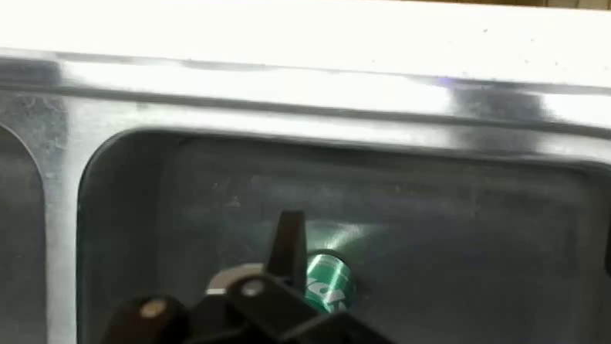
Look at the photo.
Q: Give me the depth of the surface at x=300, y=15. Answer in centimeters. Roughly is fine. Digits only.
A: 32
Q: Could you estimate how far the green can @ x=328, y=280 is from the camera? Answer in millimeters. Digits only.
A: 454
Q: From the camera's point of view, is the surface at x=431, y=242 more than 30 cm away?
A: Yes
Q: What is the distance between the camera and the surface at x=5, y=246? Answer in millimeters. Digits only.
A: 516
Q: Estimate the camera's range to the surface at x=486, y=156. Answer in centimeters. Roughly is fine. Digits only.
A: 31
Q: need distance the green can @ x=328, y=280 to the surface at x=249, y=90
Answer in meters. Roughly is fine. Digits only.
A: 0.19
